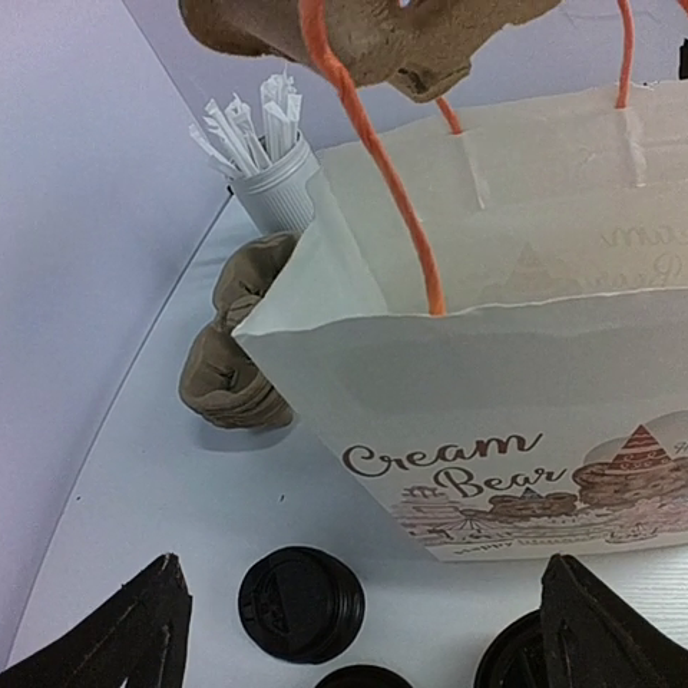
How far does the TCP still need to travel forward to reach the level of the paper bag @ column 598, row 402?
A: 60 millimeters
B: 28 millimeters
A

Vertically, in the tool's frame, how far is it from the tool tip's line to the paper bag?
up: 7 millimeters

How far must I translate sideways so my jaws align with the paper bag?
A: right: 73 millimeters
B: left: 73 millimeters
A

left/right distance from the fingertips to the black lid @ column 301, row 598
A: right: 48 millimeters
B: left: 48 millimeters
B

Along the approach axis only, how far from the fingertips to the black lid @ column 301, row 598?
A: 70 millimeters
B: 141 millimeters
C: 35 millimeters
B

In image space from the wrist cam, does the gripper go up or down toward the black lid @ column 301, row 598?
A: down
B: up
A

